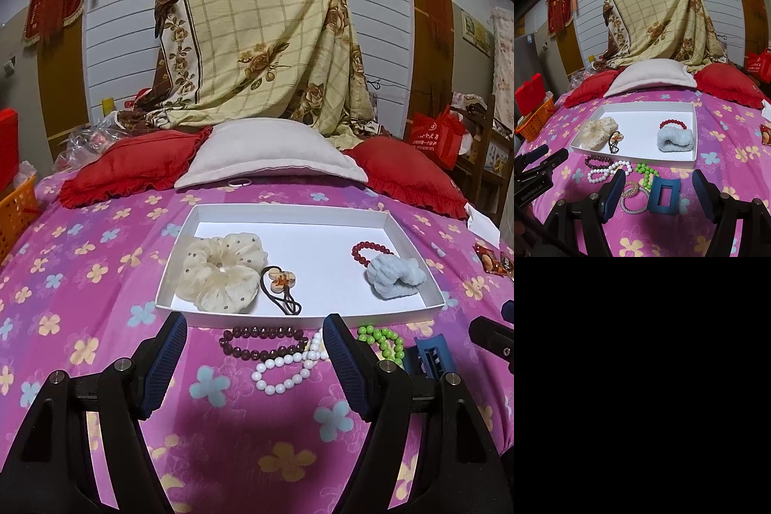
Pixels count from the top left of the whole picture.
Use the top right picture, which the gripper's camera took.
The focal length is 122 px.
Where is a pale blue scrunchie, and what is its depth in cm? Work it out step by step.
Pixel: (675, 138)
Opposite edges: (656, 138), (692, 138)
Size in the image = 692 - 656 = 36 px
True size ~ 7.6 cm
Depth = focal length * true size / size in the image = 122 * 7.6 / 36 = 25.8 cm
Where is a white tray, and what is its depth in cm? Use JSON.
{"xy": [692, 164], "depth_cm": 22.2}
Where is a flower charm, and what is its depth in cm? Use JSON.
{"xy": [614, 141], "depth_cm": 30.6}
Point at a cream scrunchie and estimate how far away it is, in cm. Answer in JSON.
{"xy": [596, 134], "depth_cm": 30.5}
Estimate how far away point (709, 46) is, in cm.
71.8
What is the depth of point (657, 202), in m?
0.176
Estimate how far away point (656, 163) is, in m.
0.243
